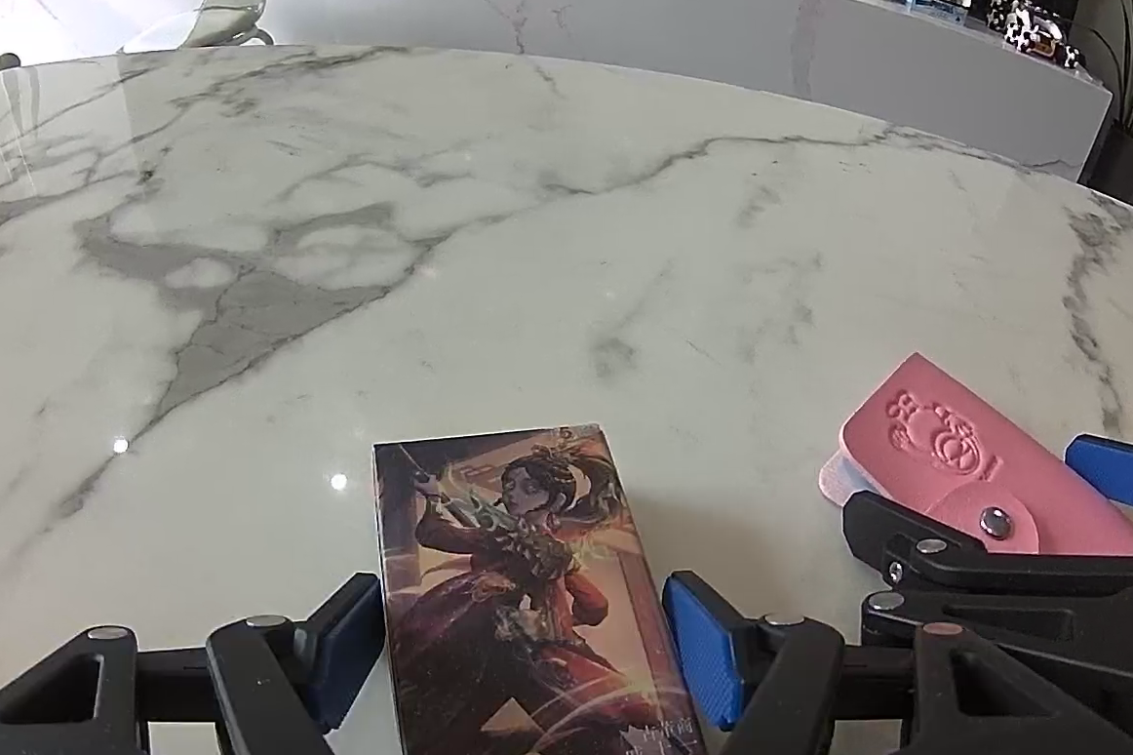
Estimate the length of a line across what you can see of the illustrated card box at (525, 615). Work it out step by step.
Actual size ≈ 5.2 cm
Endpoints: (388, 628), (659, 603)
Apparent size = √((659 - 388)² + (628 - 603)²) = 272 px
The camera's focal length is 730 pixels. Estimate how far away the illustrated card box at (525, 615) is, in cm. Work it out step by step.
Depth = focal length · actual size / apparent size = 730 · 5.2 / 272 = 14.0 cm
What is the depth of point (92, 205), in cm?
28.7
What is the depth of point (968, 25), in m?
1.168
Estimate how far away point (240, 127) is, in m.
0.338
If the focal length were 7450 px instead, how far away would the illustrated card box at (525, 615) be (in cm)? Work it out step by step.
Depth = focal length · actual size / apparent size = 7450 · 5.2 / 272 = 142.4 cm
